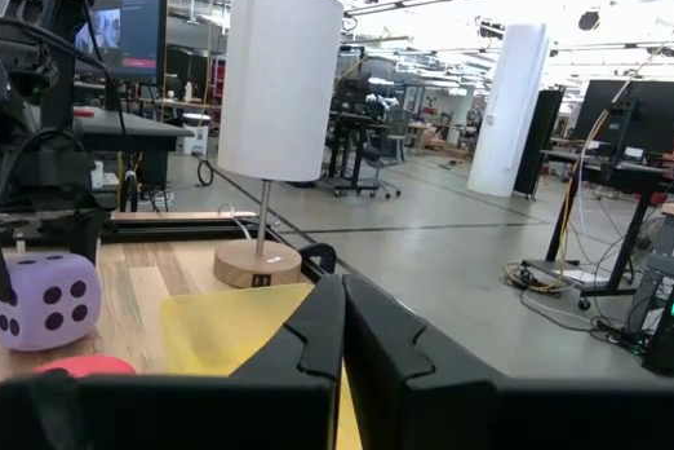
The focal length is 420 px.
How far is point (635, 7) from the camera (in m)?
4.903
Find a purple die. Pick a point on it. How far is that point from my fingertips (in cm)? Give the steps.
Where the fingertips would meet: pixel (343, 290), depth ~ 10.9 cm
Purple die: pixel (49, 313), depth ~ 41.0 cm
Ahead = object depth - fingertip depth = 41.0 - 10.9 = 30.1 cm
Right of the fingertips ~ -25.8 cm
Down from the fingertips ~ 7.5 cm
Distance = sqrt(ahead**2 + right**2 + down**2) = sqrt(30.1**2 + (-25.8)**2 + 7.5**2) = 40.3 cm
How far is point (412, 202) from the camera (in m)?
5.140
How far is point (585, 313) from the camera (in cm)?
276.4
